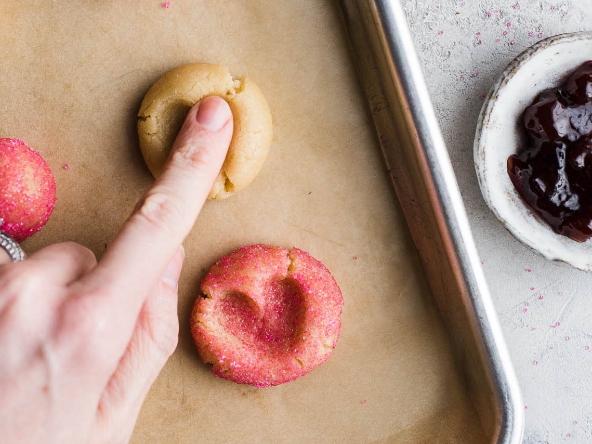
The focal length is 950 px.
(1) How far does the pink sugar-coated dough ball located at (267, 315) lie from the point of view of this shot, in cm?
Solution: Roughly 29.7 cm.
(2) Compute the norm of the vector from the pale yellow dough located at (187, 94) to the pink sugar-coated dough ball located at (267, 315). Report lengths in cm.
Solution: It's about 7.3 cm.
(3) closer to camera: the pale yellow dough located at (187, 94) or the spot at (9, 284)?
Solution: I'd say the spot at (9, 284).
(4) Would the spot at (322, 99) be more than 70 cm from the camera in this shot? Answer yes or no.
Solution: no
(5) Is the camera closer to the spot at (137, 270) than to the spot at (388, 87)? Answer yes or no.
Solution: yes
